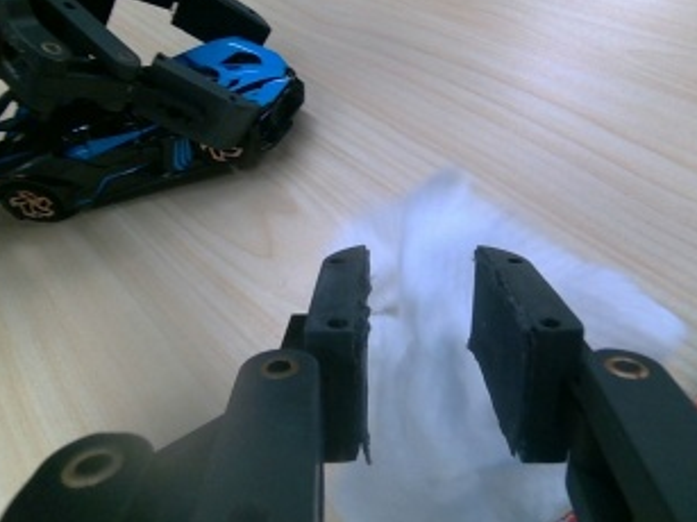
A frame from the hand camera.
Checking the surface at (446, 484) against the surface at (51, 39), the farther from the camera turns out to be the surface at (51, 39).
Of the surface at (450, 300) and the surface at (53, 307), the more distant from the viewpoint is the surface at (53, 307).
The estimated depth of the surface at (686, 39) from the camera is 21.5cm.
The distance between the lens and the surface at (593, 78) is 21.3cm.
